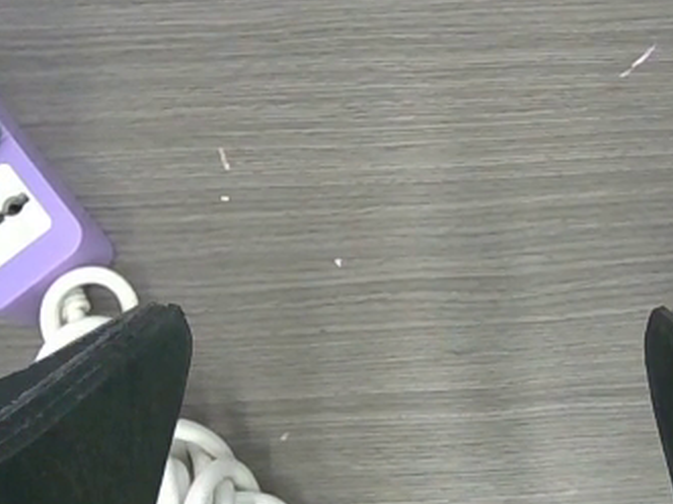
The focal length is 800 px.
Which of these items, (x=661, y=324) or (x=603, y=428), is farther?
(x=603, y=428)

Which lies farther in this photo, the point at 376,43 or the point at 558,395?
the point at 376,43

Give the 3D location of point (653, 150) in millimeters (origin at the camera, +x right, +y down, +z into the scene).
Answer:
(137, -44, 329)

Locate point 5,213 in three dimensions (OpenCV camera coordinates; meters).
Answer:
(-0.124, -0.015, 0.316)

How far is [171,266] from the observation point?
1.110 ft

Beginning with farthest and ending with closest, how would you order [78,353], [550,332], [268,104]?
[268,104]
[550,332]
[78,353]

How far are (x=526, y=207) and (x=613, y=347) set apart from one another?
0.223ft

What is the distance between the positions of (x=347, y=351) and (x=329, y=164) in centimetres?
7.9

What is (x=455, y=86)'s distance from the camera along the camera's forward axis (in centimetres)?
34.4

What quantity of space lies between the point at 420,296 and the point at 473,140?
0.235ft

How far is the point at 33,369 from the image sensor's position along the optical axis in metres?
0.114

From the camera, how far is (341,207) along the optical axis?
337 millimetres

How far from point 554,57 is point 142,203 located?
189 millimetres

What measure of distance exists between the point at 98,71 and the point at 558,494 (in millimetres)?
264

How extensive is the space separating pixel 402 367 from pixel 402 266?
4.1 cm

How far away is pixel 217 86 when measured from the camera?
1.163 feet

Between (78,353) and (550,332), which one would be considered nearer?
(78,353)

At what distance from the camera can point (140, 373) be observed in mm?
130

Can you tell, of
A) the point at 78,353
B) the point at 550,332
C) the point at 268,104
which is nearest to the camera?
the point at 78,353

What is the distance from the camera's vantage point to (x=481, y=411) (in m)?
0.313

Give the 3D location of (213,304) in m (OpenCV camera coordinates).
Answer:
(-0.049, 0.021, 0.333)

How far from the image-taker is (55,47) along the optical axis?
1.200ft

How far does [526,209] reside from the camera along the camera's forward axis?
0.329 m
